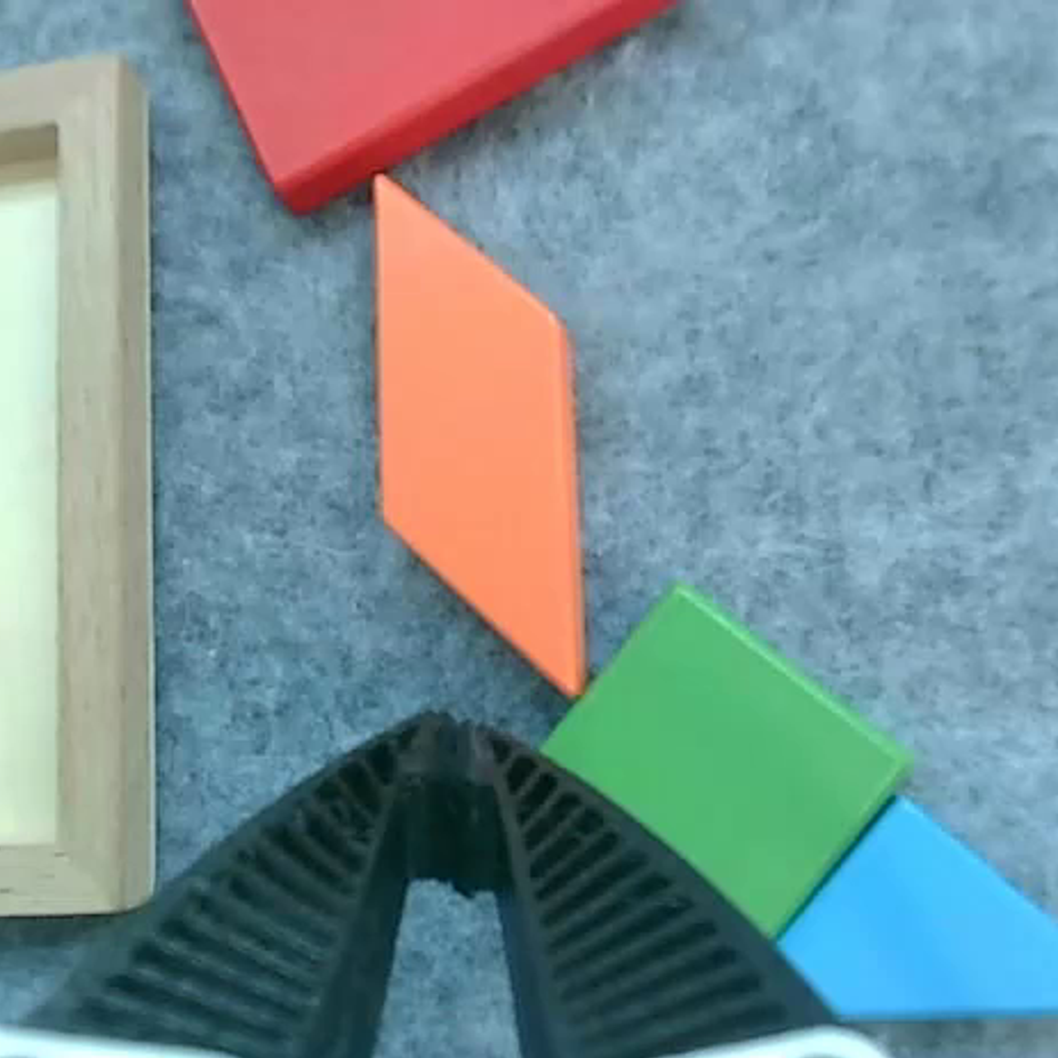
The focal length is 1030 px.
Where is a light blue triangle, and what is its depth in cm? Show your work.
Position in the image: (928, 926)
Opposite edges: (899, 1018), (1008, 886)
Size in the image = √((1008 − 899)² + (1018 − 886)²) = 171 px
Actual size ≈ 1.9 cm
Distance from the camera = focal length × actual size / size in the image = 1030 × 1.9 / 171 = 11.4 cm
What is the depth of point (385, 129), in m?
0.145
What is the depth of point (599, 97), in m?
0.148
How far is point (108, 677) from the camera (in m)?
0.141
